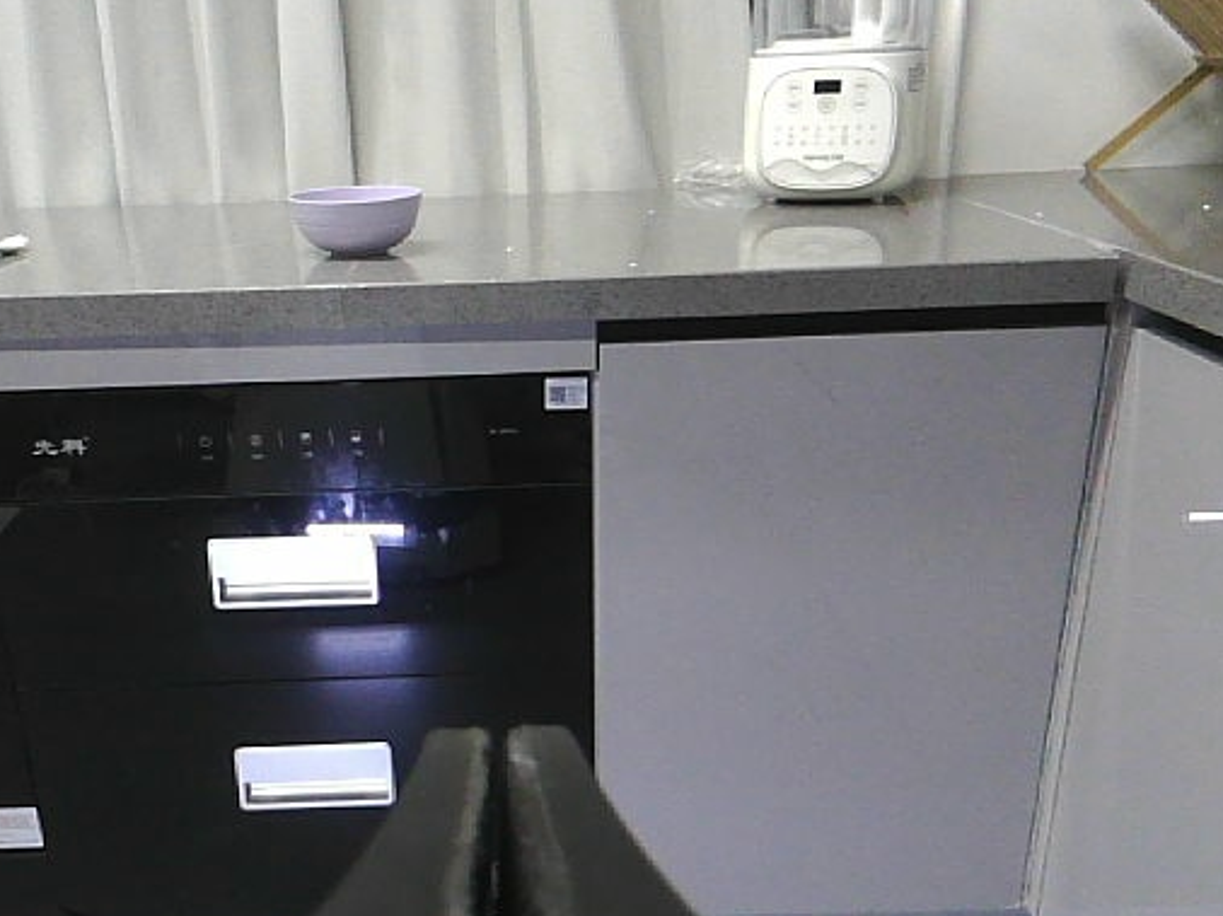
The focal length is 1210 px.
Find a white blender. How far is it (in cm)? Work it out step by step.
Location: (837, 61)
Opposite edges: (750, 81), (923, 90)
Size in the image = √((923 − 750)² + (90 − 81)²) = 173 px
Real size ≈ 19.1 cm
Distance = focal length × real size / size in the image = 1210 × 19.1 / 173 = 133.6 cm
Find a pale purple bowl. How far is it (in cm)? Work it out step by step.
Location: (344, 218)
Opposite edges: (296, 221), (414, 221)
Size in the image = 414 − 296 = 118 px
Real size ≈ 11.9 cm
Distance = focal length × real size / size in the image = 1210 × 11.9 / 118 = 122.0 cm
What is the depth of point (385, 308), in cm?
106.1
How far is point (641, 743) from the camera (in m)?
1.264
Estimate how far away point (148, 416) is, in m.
1.118
